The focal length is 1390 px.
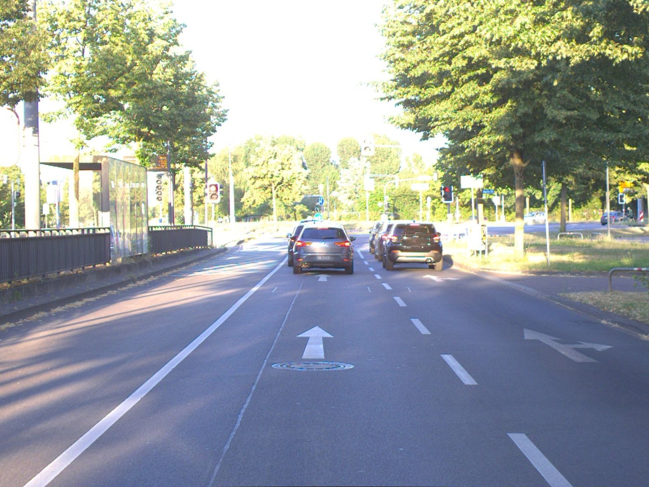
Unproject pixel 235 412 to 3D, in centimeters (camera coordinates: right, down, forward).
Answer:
(-72, 135, 1115)

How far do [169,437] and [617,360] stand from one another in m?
7.33

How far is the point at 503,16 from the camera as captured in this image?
2394 centimetres

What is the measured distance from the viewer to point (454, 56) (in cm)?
4128

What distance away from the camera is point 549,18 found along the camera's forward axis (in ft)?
72.3

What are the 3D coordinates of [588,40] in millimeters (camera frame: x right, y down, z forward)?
(4049, -3088, 21316)

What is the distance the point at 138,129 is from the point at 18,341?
24996mm

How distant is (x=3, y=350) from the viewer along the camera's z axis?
1654cm

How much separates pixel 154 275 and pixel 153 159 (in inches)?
332

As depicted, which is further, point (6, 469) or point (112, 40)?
point (112, 40)

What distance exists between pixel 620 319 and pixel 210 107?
2323cm

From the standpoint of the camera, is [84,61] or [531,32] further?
[84,61]

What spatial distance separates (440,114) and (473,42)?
3.39m

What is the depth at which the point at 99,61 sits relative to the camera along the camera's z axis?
32.2 m

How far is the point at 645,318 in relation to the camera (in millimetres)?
20337

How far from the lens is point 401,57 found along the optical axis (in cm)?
4104

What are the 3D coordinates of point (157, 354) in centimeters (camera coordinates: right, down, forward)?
(-192, 127, 1599)

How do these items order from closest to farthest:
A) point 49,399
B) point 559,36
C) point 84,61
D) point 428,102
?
point 49,399 → point 559,36 → point 84,61 → point 428,102

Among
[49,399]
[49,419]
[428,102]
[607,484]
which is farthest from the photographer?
[428,102]

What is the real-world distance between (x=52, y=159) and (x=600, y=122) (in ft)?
62.6

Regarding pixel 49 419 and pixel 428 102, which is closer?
pixel 49 419

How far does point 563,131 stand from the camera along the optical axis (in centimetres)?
4047

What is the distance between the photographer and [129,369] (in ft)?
47.4
